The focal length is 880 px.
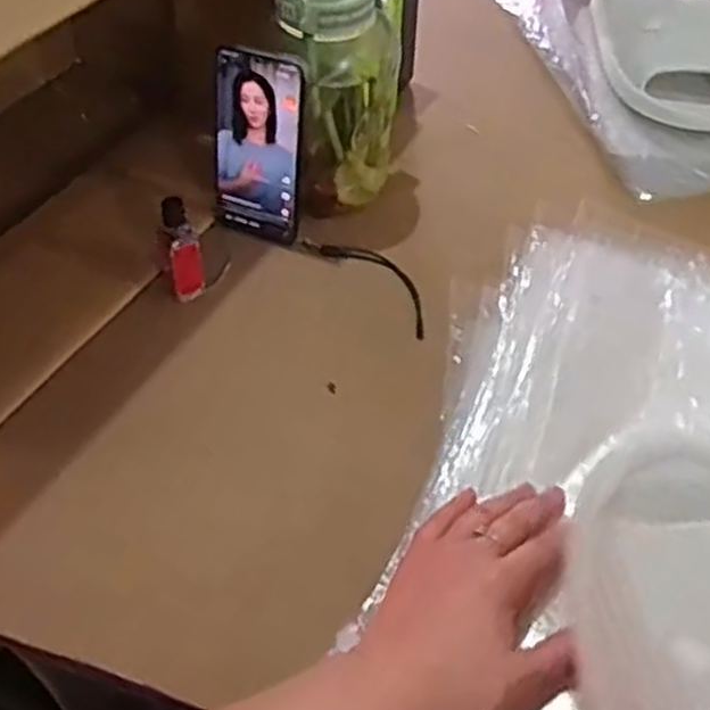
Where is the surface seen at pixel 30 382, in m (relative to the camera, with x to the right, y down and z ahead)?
(-0.230, 0.017, 0.617)

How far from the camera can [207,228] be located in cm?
72.7

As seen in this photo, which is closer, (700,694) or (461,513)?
(700,694)

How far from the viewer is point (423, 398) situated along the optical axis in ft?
2.169

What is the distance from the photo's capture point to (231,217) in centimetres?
72.0

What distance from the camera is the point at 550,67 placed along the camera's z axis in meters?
0.876

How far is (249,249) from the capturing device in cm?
71.3

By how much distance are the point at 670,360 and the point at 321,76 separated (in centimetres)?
32.8

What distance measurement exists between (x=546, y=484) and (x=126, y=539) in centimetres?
27.1

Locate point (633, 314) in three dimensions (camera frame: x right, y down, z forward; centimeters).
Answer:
(19.0, -3.1, 61.4)

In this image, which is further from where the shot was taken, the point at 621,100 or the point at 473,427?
the point at 621,100

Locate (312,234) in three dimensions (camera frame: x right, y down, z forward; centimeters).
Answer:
(-3.7, -10.4, 73.7)

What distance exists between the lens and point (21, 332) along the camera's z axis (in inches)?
24.82

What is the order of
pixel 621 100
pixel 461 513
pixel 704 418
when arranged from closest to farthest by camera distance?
pixel 461 513, pixel 704 418, pixel 621 100

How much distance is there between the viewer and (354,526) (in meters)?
0.651

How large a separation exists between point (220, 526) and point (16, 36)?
337mm

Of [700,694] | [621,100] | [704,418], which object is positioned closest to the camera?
[700,694]

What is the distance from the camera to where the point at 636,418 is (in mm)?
590

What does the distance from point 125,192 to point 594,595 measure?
457 mm

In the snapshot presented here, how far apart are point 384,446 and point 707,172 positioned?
38.3 centimetres

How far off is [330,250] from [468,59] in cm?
32.1

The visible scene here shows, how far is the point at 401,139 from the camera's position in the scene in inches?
32.17
